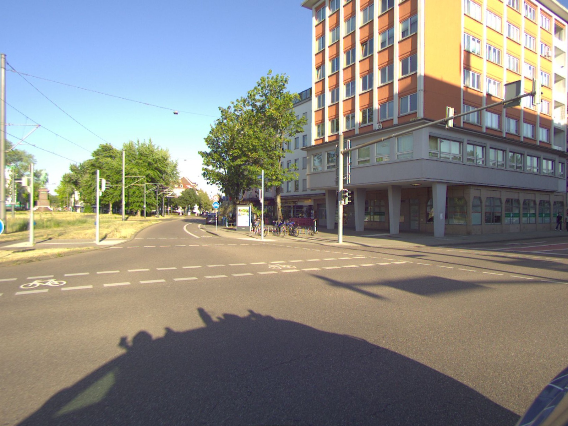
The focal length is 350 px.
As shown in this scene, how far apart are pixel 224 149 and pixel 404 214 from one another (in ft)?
67.8

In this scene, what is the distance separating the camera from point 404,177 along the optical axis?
86.1 feet

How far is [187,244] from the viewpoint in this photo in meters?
17.4

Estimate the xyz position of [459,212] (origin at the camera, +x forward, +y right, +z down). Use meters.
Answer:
(29.92, 14.75, -0.02)

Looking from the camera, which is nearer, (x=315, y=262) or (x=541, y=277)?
(x=541, y=277)

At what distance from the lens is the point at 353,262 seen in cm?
1104

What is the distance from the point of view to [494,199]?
3095 centimetres

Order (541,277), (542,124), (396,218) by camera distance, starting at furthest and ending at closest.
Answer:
1. (542,124)
2. (396,218)
3. (541,277)

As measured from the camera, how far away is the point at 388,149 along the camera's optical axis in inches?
1108

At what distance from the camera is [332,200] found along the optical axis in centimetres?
3706

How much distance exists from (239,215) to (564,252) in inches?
918

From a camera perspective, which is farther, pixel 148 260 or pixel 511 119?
pixel 511 119

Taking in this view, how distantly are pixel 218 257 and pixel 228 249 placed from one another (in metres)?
3.49

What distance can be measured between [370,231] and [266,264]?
2226cm

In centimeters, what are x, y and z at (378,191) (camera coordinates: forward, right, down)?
(3708, 989, -217)

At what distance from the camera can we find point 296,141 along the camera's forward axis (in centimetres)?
5325

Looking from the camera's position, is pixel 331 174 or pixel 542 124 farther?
pixel 542 124

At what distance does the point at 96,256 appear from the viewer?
38.3 ft

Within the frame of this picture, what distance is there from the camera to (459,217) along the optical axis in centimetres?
3078

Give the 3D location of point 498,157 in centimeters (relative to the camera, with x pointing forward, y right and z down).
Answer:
(3072, 1844, -464)

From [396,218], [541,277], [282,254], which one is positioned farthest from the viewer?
[396,218]

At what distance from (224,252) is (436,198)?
62.8 feet

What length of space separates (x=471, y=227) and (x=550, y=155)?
1513 centimetres
